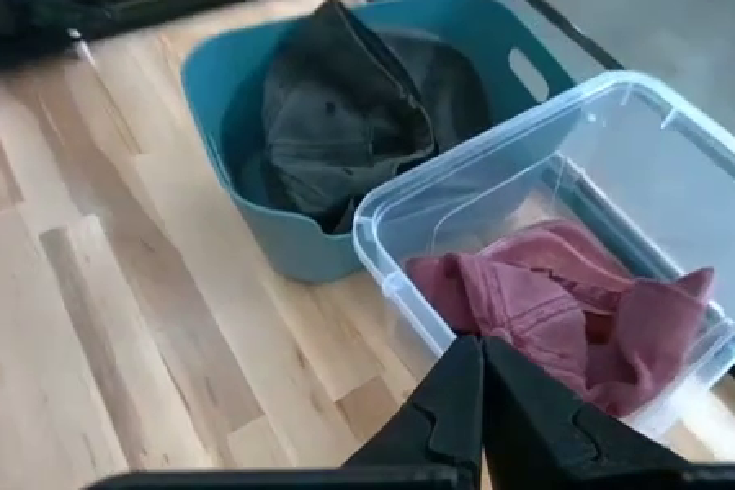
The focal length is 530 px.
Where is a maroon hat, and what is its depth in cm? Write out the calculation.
Location: (541, 291)
Edge pixels: (416, 258), (686, 350)
Size in the image = √((686 - 416)² + (350 - 258)²) = 285 px
Actual size ≈ 16.3 cm
Distance from the camera = focal length · actual size / size in the image = 530 · 16.3 / 285 = 30.3 cm
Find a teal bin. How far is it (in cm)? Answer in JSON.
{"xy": [456, 17], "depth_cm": 47.7}
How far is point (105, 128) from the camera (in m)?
0.495
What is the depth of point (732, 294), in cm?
38.2
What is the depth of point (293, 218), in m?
0.312
